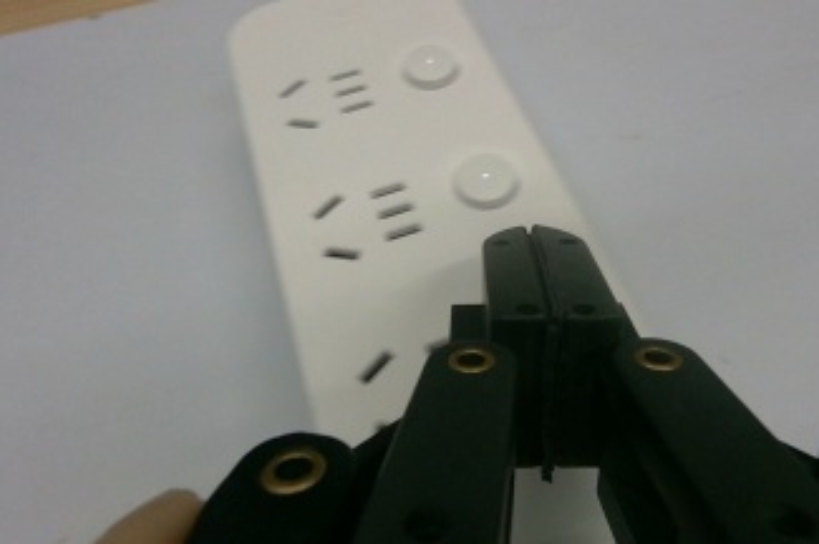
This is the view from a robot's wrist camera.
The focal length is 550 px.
Which direction, left or right from the camera's perspective, does the power strip near 336,152 travel if someone pushes it directly away from the round button near 485,180?
A) right
B) left
Answer:
B)
If the image were mirrored left-to-right, which side would the round button near 485,180 be on relative to the power strip near 336,152, left or right?
A) left
B) right
Answer:
A)
